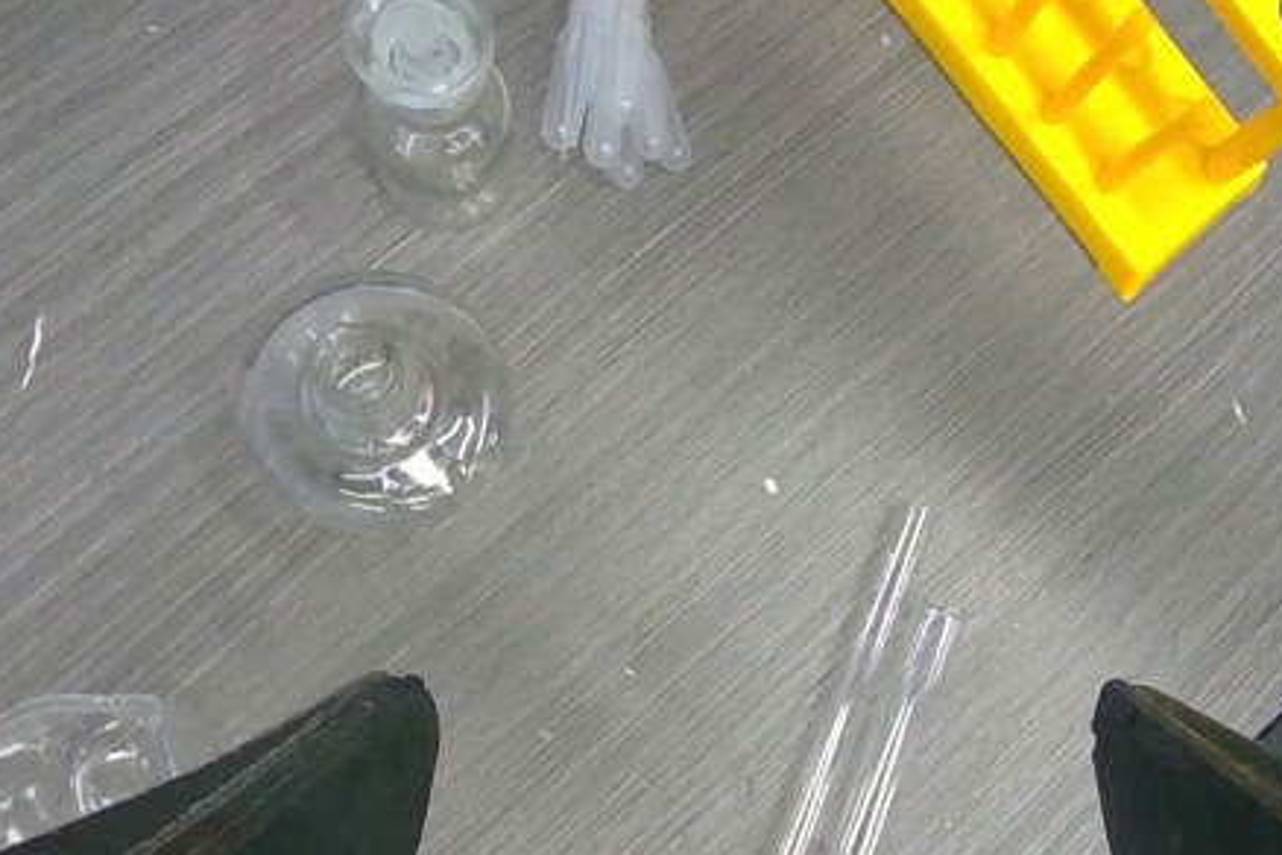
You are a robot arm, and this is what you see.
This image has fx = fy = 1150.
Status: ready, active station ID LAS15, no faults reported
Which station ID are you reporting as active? LAS15
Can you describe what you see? I see clear glassware, a bunch of translucent plastic droppers or tubes, two thin clear rods or tubes and part of a yellow rack on a grey wood-grain surface, with my dark gripper fingers at the bottom.
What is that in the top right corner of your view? A yellow plastic rack with pegs
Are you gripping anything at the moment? No, nothing
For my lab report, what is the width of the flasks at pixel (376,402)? ~76mm
